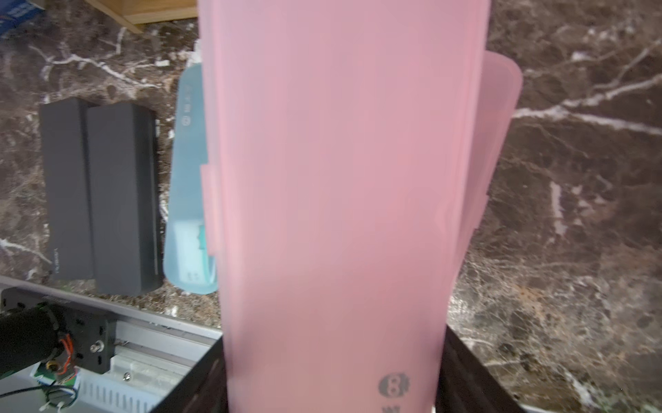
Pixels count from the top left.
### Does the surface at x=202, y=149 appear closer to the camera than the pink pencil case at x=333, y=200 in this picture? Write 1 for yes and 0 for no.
0

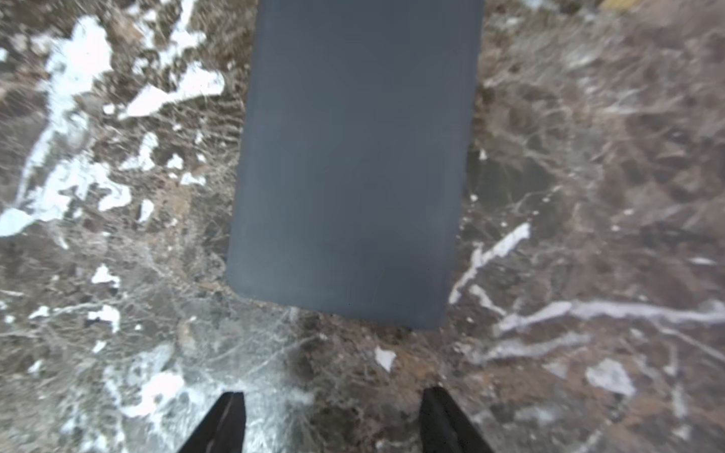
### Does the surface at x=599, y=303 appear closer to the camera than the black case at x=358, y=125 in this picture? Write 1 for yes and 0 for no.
0

